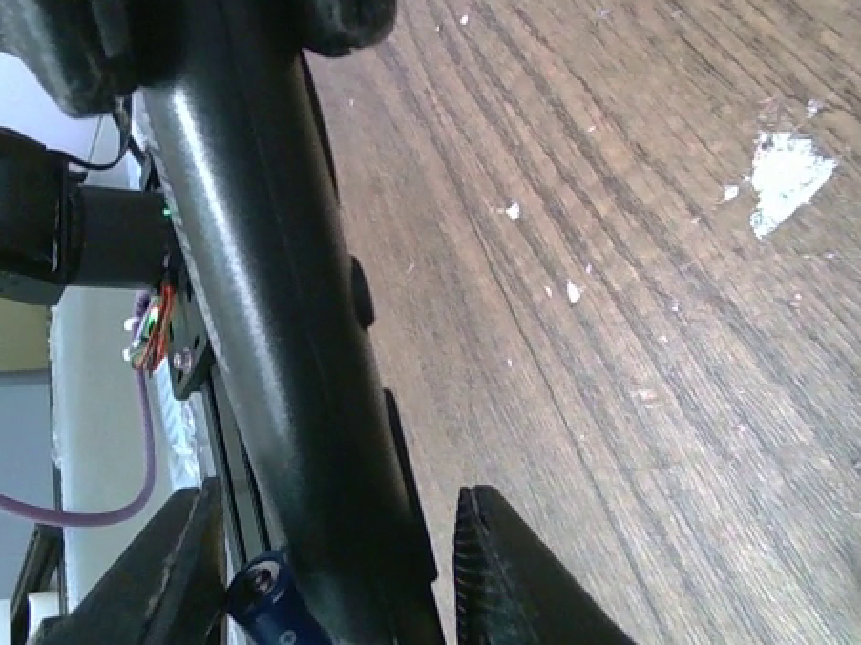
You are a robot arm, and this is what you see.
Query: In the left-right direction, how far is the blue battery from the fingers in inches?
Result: 0.5 left
